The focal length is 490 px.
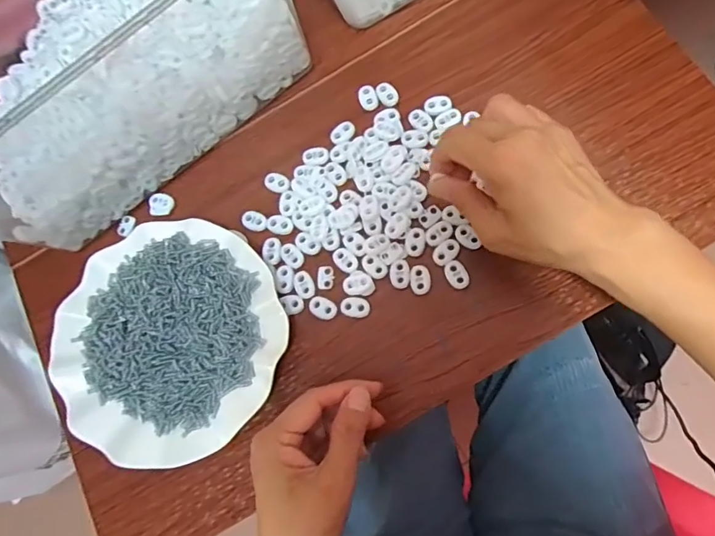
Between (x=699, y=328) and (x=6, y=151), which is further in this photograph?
(x=6, y=151)

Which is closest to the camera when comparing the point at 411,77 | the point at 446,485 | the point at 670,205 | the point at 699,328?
the point at 699,328

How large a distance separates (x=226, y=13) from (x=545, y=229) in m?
0.335

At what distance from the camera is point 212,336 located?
382mm

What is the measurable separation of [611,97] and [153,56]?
14.83 inches

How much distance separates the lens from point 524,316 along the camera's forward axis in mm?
356

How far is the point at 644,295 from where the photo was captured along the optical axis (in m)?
0.271

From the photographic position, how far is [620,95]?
373mm

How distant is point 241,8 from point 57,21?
0.166 m

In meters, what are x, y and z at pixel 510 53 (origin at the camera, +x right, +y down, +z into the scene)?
(0.128, -0.180, 0.398)

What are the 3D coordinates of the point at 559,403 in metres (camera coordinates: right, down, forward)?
(0.190, 0.127, 0.443)

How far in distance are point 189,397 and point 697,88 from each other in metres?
0.454

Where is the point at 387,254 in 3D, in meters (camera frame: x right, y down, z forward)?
(0.024, -0.011, 0.380)

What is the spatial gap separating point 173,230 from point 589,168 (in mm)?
316

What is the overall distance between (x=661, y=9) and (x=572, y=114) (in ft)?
2.421

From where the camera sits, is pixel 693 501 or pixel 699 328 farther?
pixel 693 501

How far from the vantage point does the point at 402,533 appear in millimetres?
424

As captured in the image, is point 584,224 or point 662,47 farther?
point 662,47

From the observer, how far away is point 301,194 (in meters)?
0.406

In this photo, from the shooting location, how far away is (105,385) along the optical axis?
1.285ft

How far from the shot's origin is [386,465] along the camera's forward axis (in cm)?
43.5

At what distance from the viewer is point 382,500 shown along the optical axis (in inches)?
16.83

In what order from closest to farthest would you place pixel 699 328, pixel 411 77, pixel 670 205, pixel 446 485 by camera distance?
pixel 699 328
pixel 670 205
pixel 411 77
pixel 446 485
